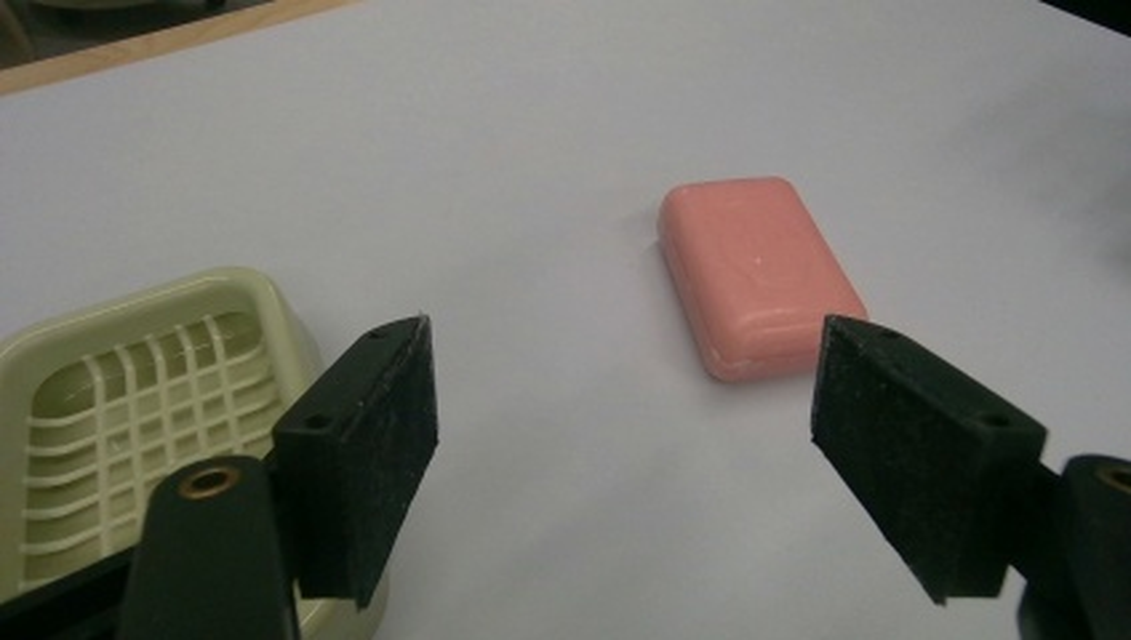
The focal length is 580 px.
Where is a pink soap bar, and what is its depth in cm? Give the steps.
Position in the image: (758, 278)
Endpoints: (684, 300), (827, 249)
Size in the image = √((827 - 684)² + (300 - 249)²) = 152 px
Physical size ≈ 5.3 cm
Distance = focal length · physical size / size in the image = 580 · 5.3 / 152 = 20.2 cm
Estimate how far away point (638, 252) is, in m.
0.235
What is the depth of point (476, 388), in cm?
19.7
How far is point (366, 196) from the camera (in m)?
0.252
